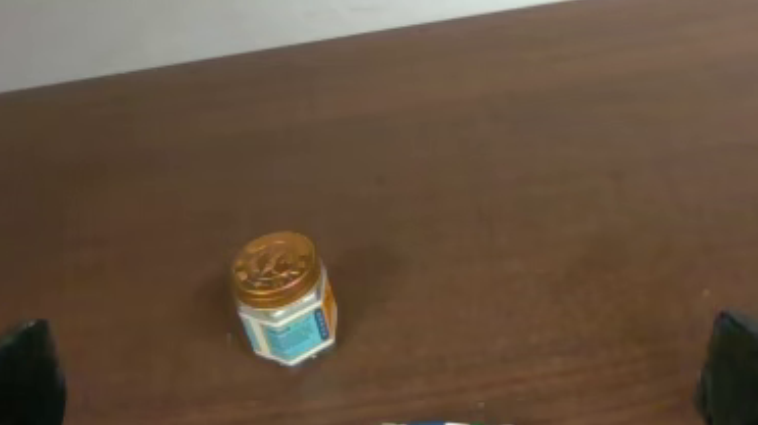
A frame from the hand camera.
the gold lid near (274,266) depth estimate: 11 inches
